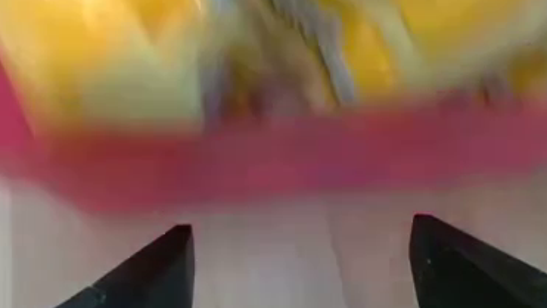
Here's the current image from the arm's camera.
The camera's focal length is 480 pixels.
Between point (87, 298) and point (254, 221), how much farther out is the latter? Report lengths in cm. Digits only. 7.5
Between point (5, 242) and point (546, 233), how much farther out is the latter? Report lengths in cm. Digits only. 3.0
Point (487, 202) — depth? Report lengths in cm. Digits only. 16.0
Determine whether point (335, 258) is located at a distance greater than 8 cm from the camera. Yes
